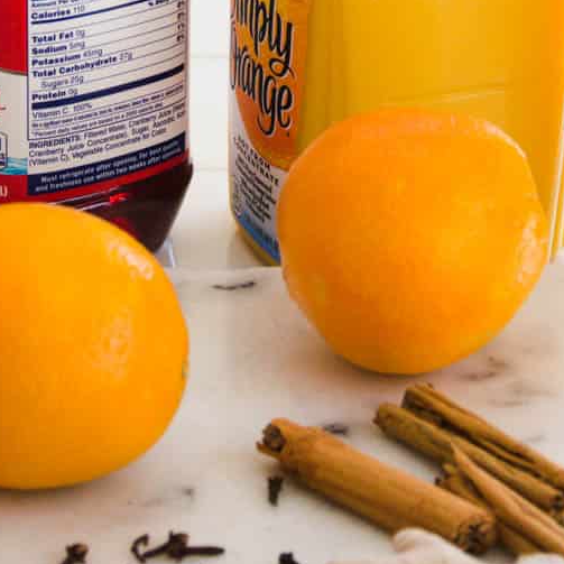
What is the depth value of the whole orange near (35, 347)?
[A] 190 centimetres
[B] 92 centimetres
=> B
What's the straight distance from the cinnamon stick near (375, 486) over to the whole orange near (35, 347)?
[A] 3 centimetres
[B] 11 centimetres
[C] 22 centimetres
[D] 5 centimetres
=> B
